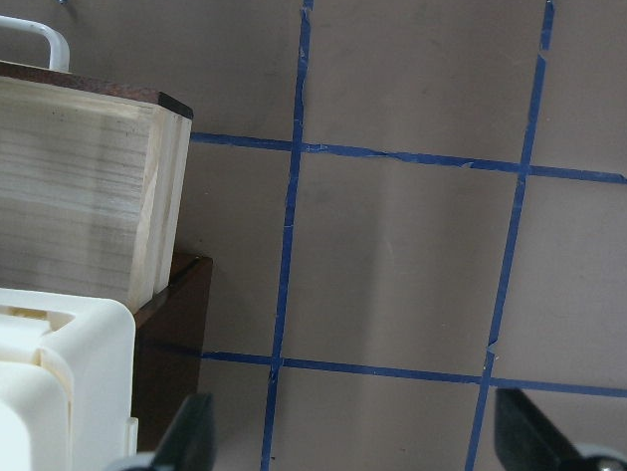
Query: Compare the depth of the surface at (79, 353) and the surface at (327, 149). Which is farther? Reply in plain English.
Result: The surface at (327, 149) is the more distant one.
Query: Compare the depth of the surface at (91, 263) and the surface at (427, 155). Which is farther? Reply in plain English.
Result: The surface at (427, 155) is the more distant one.
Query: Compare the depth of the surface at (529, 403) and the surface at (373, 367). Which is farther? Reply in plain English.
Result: The surface at (373, 367) is the more distant one.
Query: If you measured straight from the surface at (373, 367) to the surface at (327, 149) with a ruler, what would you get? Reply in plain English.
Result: Straight line: 9.7 inches.
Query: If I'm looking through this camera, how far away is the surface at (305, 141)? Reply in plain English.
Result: The camera is 18.8 inches from the surface at (305, 141).
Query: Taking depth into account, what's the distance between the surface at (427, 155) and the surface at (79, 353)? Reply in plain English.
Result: They're about 14.4 inches apart.
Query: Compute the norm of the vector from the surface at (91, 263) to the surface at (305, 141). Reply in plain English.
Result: About 9.1 inches apart.
